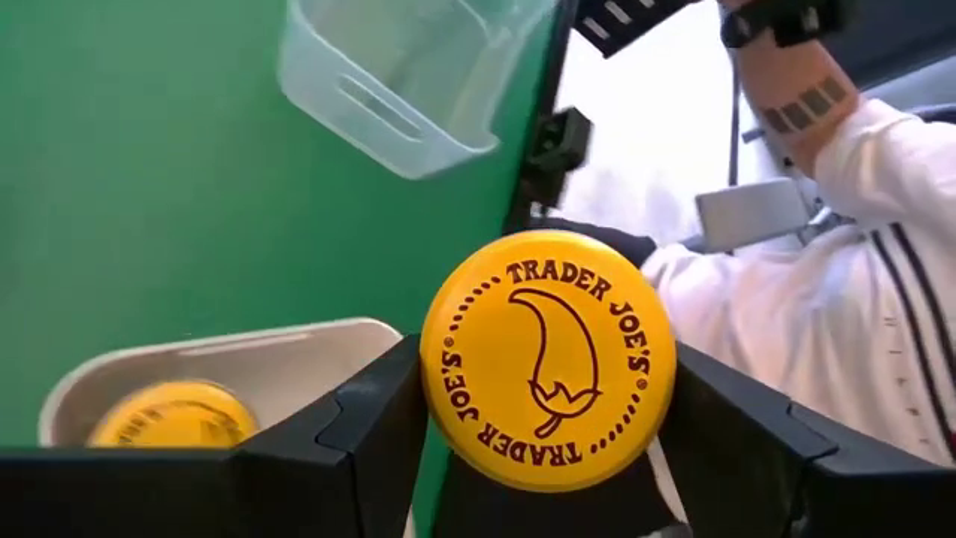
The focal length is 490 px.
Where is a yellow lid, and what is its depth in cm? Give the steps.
Location: (548, 350)
Opposite edges: (507, 238), (589, 485)
Span in the image = √((589 - 507)² + (485 - 238)²) = 260 px
Real span ≈ 4.5 cm
Depth = focal length · real span / span in the image = 490 · 4.5 / 260 = 8.5 cm
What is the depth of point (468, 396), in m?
0.086
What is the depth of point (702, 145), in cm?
166.6
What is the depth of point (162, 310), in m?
0.249
